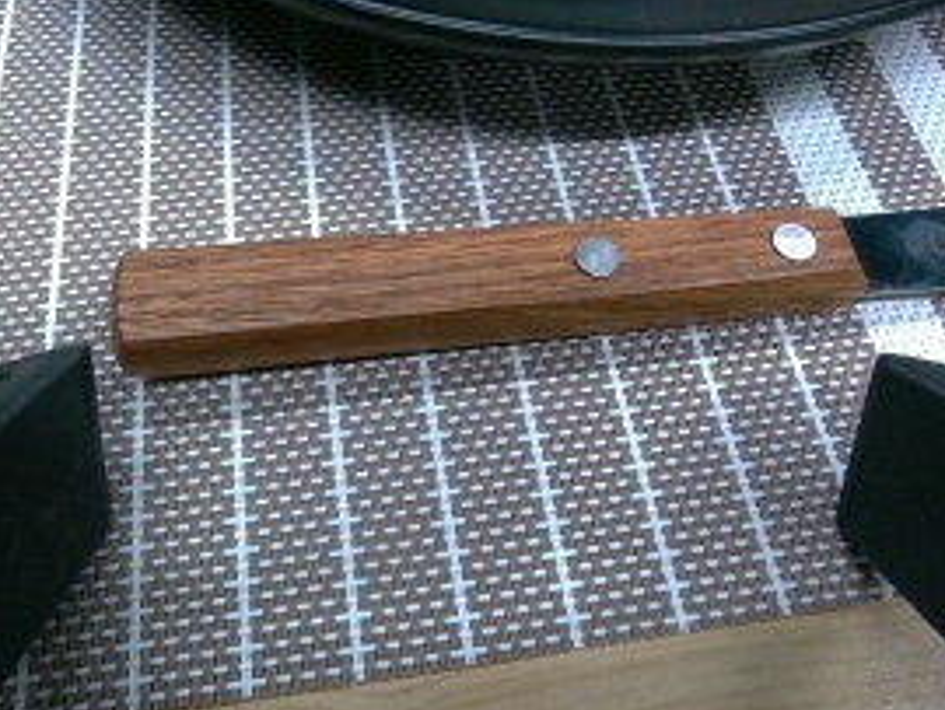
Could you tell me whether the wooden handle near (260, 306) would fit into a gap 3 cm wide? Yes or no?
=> yes
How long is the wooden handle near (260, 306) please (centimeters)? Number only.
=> 10
